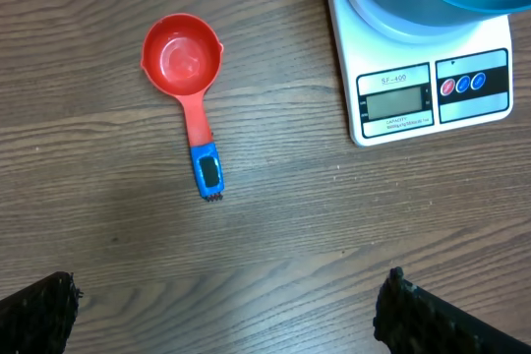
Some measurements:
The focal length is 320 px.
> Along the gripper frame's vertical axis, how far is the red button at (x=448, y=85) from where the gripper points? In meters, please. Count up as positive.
0.022
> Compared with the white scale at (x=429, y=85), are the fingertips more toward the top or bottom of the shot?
bottom
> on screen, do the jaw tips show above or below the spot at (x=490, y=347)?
above
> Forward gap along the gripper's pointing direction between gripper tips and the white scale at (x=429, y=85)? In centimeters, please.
21.9
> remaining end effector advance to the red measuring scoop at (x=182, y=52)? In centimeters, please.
22.5
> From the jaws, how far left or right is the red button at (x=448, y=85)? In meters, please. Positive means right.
0.195
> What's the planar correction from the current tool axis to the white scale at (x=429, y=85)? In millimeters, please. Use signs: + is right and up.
176, 22
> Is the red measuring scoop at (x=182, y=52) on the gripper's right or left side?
left
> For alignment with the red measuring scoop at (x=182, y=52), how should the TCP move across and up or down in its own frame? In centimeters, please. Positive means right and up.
-4.3, 4.8
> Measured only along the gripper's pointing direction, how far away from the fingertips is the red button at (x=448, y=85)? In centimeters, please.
22.1
